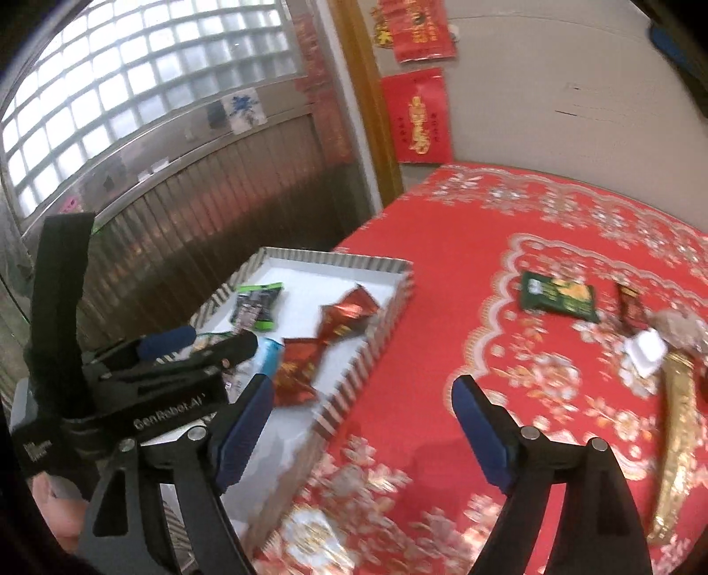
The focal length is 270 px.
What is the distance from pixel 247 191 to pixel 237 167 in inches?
2.13

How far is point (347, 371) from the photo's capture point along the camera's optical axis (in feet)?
0.64

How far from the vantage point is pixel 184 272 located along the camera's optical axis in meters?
0.41

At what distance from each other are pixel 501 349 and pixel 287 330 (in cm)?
21.9

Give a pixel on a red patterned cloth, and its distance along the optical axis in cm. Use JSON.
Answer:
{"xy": [509, 229], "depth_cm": 34.0}

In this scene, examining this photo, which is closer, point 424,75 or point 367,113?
point 424,75

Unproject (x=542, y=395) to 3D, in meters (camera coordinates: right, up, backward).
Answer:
(0.146, -0.073, -0.175)

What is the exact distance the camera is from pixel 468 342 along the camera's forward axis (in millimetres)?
232

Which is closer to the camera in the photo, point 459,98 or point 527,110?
point 527,110

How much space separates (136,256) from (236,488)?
0.39 m

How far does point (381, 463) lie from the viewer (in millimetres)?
175

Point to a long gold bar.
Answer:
(677, 419)

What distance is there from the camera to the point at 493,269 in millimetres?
291

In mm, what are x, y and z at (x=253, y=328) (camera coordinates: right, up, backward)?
(-122, -28, -294)

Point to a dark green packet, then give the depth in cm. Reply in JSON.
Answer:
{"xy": [556, 296], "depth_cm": 22.4}

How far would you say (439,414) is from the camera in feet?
0.63

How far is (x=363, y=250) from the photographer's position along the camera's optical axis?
37.6 centimetres

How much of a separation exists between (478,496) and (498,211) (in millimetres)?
396

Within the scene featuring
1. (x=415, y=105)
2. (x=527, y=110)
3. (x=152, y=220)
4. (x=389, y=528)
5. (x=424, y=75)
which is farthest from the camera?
(x=415, y=105)

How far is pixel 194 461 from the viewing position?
0.185 ft

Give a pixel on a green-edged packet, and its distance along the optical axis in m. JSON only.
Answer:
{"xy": [258, 305], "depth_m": 0.290}
